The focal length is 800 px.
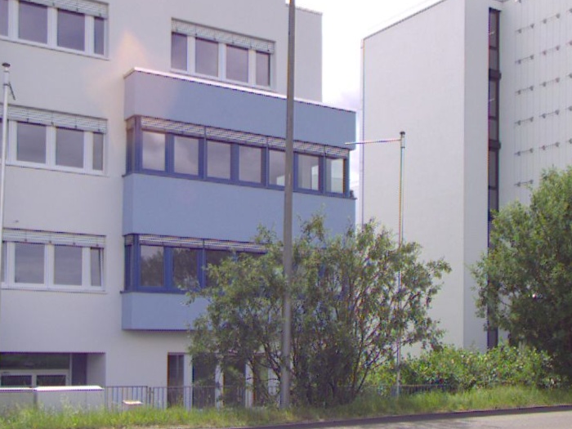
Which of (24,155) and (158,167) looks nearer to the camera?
(24,155)

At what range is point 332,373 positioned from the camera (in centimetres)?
1623

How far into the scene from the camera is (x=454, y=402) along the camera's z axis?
15548 mm

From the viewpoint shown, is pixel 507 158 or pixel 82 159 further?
pixel 507 158

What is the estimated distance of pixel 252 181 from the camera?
28.3 meters

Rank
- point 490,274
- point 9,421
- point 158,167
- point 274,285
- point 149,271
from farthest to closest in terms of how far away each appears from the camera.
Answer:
1. point 149,271
2. point 158,167
3. point 490,274
4. point 274,285
5. point 9,421

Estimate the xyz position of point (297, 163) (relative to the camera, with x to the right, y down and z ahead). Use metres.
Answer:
(0.40, -1.82, 30.95)

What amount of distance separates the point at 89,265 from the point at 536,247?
15582 millimetres

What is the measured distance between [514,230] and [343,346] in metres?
6.24

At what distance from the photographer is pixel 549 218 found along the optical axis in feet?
62.5

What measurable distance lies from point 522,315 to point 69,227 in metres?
13.9

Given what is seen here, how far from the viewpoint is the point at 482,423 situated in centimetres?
1307

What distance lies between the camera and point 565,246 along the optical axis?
61.0 ft

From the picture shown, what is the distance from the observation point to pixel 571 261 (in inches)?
785

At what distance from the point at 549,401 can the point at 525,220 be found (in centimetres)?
644

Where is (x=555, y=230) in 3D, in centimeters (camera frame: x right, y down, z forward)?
(600, 37, 1888)

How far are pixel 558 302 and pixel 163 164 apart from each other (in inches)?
523

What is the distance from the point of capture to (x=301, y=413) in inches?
531

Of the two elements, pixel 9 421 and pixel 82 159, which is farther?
pixel 82 159

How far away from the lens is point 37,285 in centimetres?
2430

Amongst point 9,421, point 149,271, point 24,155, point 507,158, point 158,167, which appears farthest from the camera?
point 507,158

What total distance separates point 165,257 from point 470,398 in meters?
12.9

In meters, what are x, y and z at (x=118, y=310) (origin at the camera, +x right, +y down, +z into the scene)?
(-5.47, 2.97, 25.74)
